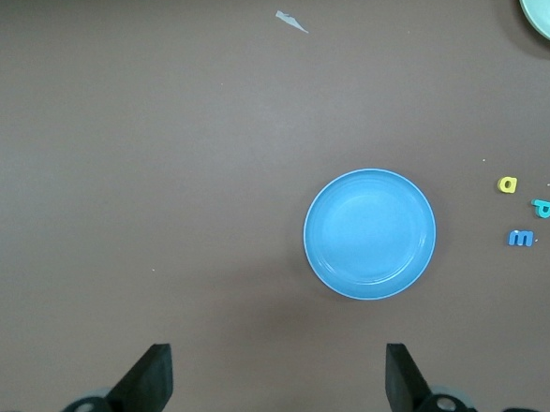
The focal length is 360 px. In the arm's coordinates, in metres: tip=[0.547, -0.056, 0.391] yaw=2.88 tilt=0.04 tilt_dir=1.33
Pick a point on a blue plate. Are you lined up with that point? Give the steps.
Blue plate: at (369, 225)
Where the gripper would land: (296, 222)
Offset right in the picture ≈ 0.112 m
Offset up in the picture ≈ -0.006 m
Picture right, in the arm's axes = (cos(yaw), sin(yaw)) = (cos(2.88), sin(2.88)) = (-0.966, 0.259)
Picture up, in the arm's axes = (-sin(yaw), cos(yaw)) = (-0.259, -0.966)
Move = offset right × picture right + offset up × picture up = 0.112 × (-0.966, 0.259) + (-0.006) × (-0.259, -0.966) = (-0.107, 0.035) m
Target = tip + move = (0.547, -0.056) + (-0.107, 0.035) = (0.440, -0.021) m
Length of the move = √((-0.107)² + 0.035²) = 0.113 m
Lined up (within 0.02 m)? 0.113 ≥ 0.02, so no
